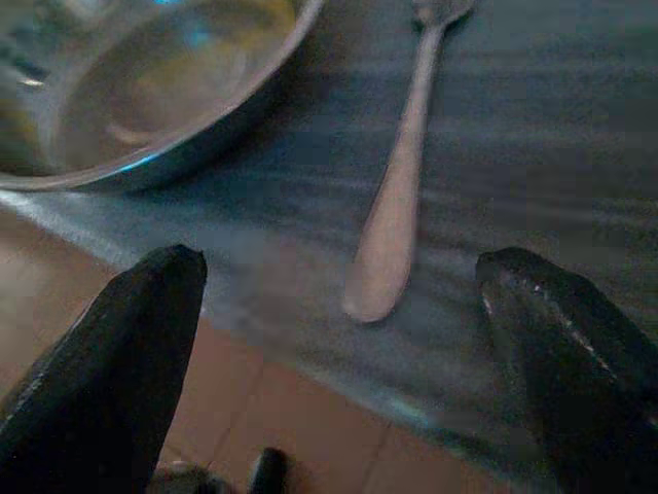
How far does the camera sit from pixel column 255, row 143?
14.6 centimeters

pixel column 41, row 62 or pixel column 594, row 404 nearer to camera
Pixel column 594, row 404

Which is more close to camera, pixel column 504, row 430 or pixel column 171, row 51?
Pixel column 504, row 430

is pixel column 278, row 207 closer than 17 centimeters to the camera
Yes or no?
Yes

please estimate depth for pixel column 154, row 399
6.8 centimeters

